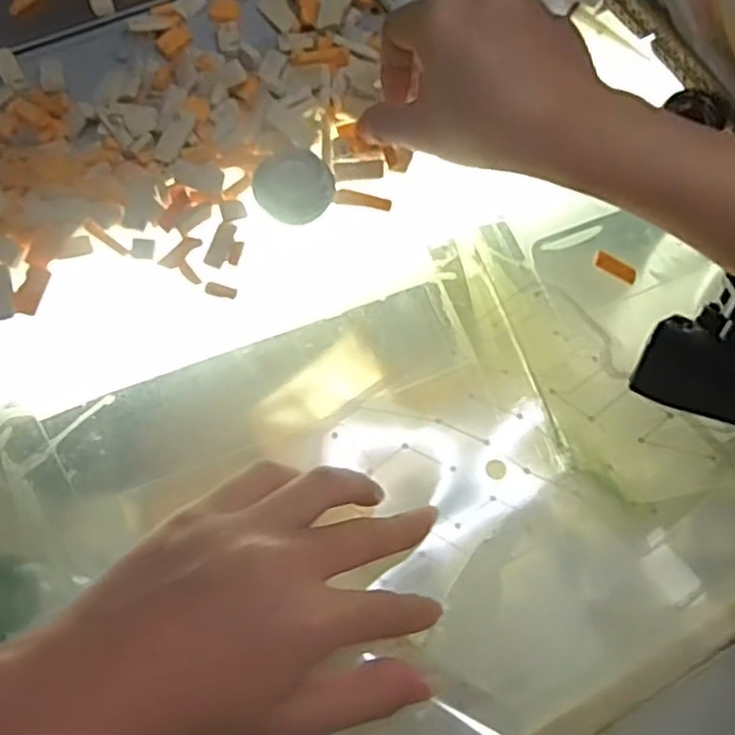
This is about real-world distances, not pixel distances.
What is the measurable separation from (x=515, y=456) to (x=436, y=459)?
1.33 inches

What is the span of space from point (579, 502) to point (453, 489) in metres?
0.053

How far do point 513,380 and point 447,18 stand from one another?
0.496ft

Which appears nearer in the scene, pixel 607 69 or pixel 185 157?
pixel 185 157

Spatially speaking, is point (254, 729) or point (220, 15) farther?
point (220, 15)

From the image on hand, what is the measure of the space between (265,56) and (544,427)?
0.781ft

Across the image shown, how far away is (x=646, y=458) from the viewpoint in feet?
1.032

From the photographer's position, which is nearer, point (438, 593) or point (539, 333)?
point (438, 593)

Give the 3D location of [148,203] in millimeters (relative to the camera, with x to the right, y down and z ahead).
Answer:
(-103, -76, 328)

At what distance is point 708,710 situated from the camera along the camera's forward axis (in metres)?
0.275

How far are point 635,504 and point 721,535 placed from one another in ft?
0.786

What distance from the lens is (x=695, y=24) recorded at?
0.397m

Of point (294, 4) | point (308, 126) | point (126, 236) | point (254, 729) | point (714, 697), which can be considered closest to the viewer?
point (254, 729)

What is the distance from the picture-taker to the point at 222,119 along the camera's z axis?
0.345m

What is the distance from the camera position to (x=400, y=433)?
1.005 ft

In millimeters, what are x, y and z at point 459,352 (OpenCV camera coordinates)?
(40, -6, 332)

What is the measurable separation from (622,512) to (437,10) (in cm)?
21.7

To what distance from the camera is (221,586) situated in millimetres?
209

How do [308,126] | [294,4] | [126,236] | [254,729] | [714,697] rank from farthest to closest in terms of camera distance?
[294,4] → [308,126] → [126,236] → [714,697] → [254,729]

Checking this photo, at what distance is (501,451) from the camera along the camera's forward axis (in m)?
0.308

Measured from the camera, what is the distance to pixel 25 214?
313mm

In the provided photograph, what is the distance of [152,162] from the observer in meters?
0.334

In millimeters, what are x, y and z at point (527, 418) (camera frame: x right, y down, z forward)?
(68, 23, 316)
